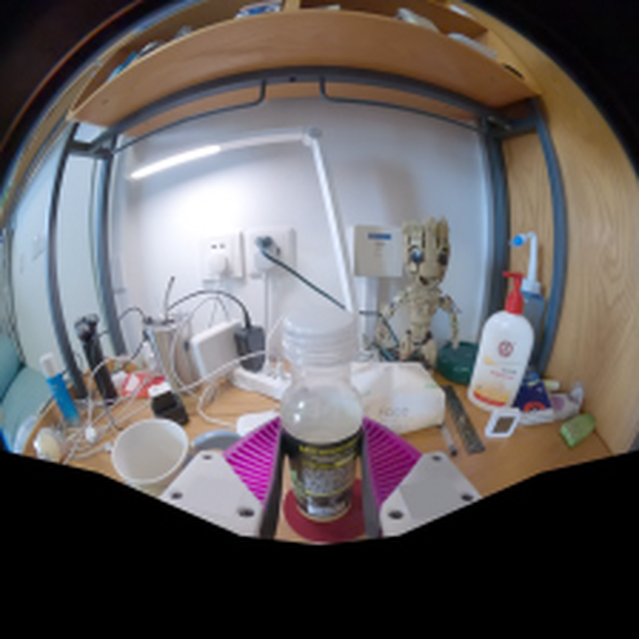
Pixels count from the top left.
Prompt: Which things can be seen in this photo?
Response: In view are a bottle in a gripper, a desk lamp, wall sockets, cables, a white cup, a jointed figure, a pump bottle with a red top, a tissue pack, a ruler and a shelf above a wooden desk.

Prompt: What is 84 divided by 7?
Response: 84 divided by 7 is 12.

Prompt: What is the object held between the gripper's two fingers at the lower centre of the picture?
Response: It is a clear bottle with a dark label.

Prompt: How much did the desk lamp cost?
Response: The photo doesn't show the lamp's price, so I can't tell.

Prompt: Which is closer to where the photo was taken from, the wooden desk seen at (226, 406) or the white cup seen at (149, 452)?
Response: The white cup.

